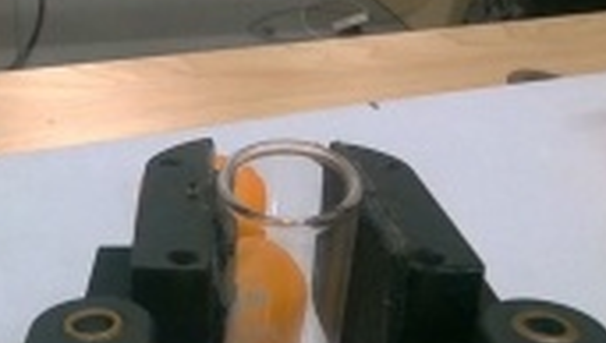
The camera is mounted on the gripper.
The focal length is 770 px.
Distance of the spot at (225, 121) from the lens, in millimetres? about 409 mm
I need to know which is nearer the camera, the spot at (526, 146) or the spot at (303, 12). the spot at (526, 146)
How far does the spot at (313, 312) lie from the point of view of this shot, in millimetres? about 94 mm
